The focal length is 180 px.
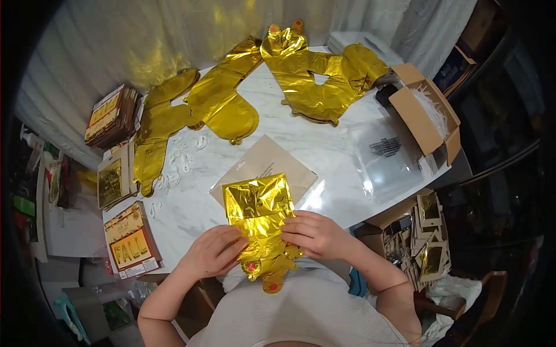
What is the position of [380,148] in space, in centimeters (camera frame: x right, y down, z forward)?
(26.7, -5.2, 42.4)

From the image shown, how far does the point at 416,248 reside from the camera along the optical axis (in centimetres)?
57.5

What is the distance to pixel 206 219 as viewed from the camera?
14.45 inches

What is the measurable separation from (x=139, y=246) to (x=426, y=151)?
2.609ft

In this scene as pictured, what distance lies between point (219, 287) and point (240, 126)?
53.5 cm

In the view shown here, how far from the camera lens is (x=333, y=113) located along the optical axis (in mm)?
449

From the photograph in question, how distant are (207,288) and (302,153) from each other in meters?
0.547

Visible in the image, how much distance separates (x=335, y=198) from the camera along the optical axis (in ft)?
1.263

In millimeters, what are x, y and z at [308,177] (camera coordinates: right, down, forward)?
(61, 22, 397)

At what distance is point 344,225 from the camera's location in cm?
36.3

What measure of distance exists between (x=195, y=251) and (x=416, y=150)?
2.063 ft

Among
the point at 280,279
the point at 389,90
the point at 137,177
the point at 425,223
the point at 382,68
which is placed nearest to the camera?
the point at 280,279

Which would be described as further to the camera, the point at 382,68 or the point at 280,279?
the point at 382,68

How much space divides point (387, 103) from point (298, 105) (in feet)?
0.967

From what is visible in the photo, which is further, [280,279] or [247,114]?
[247,114]

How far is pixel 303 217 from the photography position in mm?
335

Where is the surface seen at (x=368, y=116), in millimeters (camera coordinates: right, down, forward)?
(255, -147, 456)

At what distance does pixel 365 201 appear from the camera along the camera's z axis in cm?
38.3

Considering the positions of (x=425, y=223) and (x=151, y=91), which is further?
(x=425, y=223)

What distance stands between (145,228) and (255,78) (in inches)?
20.79

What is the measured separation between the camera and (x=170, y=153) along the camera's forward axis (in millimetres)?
408

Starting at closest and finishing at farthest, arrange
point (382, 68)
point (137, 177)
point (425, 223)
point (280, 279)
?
1. point (280, 279)
2. point (137, 177)
3. point (382, 68)
4. point (425, 223)

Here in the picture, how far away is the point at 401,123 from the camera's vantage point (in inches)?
17.83
